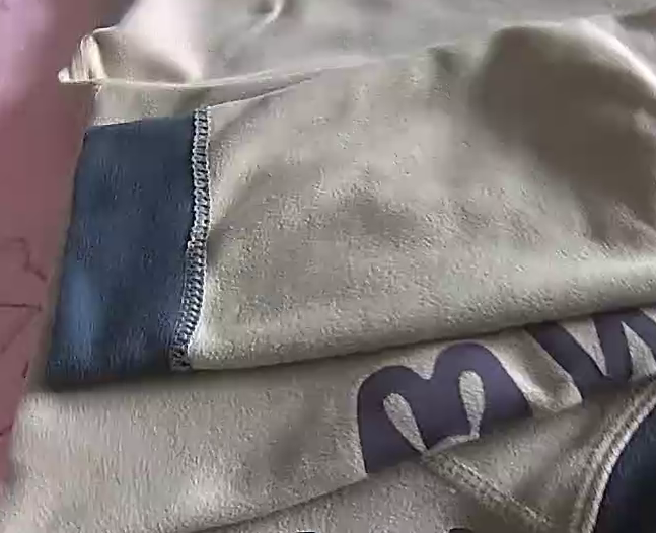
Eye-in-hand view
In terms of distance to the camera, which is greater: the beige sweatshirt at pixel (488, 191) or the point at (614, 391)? the beige sweatshirt at pixel (488, 191)
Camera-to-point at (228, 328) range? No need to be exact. approx. 20cm
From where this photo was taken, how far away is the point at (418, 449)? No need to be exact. approx. 17cm
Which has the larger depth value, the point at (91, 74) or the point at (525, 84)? the point at (91, 74)
